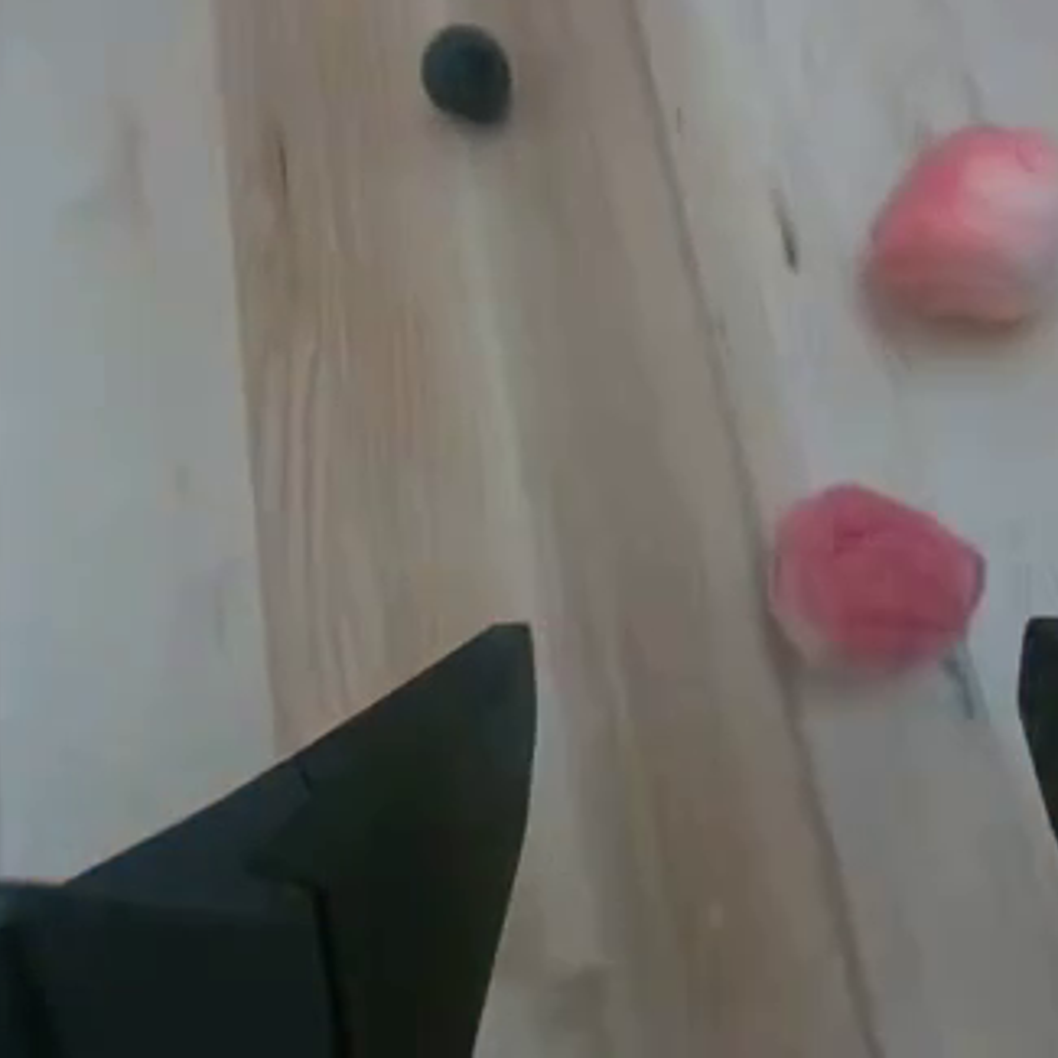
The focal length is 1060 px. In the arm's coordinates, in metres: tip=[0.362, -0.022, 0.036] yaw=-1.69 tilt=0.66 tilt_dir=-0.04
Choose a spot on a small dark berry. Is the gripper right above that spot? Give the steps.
Small dark berry: at (467, 73)
Spot straight below the gripper: (775, 703)
Gap right in the picture ≈ -0.050 m
Gap up in the picture ≈ 0.105 m
Picture right, in the arm's axes = (cos(yaw), sin(yaw)) = (cos(-1.69), sin(-1.69)) = (-0.119, -0.993)
Picture up, in the arm's axes = (-sin(yaw), cos(yaw)) = (0.993, -0.119)
Move = gap right × picture right + gap up × picture up = -0.050 × (-0.119, -0.993) + 0.105 × (0.993, -0.119) = (0.110, 0.037) m
Goal = tip + move = (0.362, -0.022) + (0.110, 0.037) = (0.472, 0.015) m
Distance to move = √(0.110² + 0.037²) = 0.116 m
Lined up (within 0.02 m)? 0.116 ≥ 0.02, so no
